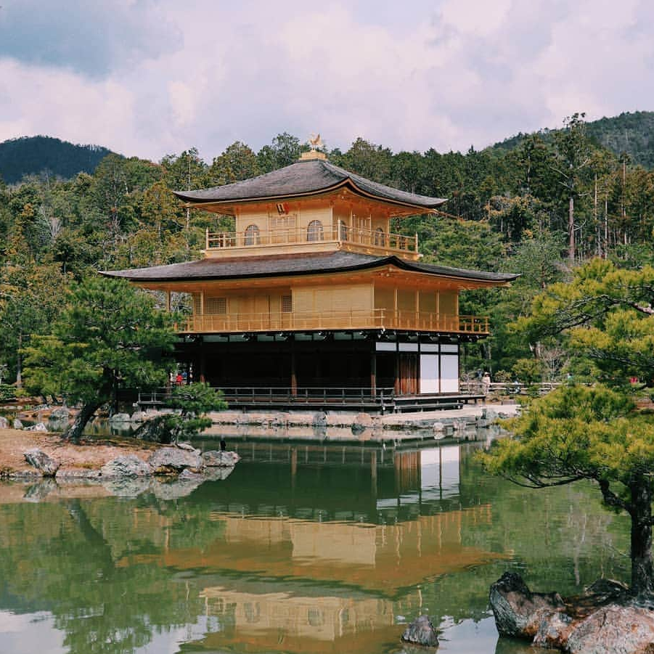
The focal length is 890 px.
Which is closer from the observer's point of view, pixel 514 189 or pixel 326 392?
pixel 326 392

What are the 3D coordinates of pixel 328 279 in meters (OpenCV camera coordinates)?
(0.06, -1.88, 35.48)

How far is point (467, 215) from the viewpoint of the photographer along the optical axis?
78.5 m

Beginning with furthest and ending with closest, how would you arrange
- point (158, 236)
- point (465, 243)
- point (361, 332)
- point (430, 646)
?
point (158, 236) > point (465, 243) > point (361, 332) > point (430, 646)

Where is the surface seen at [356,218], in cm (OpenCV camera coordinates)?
(134, -486, 3996)

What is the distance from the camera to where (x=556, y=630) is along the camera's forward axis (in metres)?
9.81

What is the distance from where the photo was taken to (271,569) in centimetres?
1358

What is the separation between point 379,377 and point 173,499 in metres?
17.1

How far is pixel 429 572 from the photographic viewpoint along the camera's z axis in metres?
13.3

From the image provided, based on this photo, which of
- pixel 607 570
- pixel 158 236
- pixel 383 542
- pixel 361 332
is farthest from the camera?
pixel 158 236

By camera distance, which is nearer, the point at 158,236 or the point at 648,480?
the point at 648,480

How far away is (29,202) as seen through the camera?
71845 mm

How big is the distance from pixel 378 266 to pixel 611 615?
24.2 meters

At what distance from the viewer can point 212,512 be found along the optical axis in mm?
18348

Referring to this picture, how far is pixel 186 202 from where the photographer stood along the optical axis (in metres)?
41.4

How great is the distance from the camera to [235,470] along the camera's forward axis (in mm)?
24052

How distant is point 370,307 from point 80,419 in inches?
531

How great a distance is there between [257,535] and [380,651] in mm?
6497

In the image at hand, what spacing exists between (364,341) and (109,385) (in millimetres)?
12298

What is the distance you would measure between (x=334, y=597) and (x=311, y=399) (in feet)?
73.3

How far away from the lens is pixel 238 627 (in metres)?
10.8

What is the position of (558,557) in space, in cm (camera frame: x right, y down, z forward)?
(361, 359, 1382)
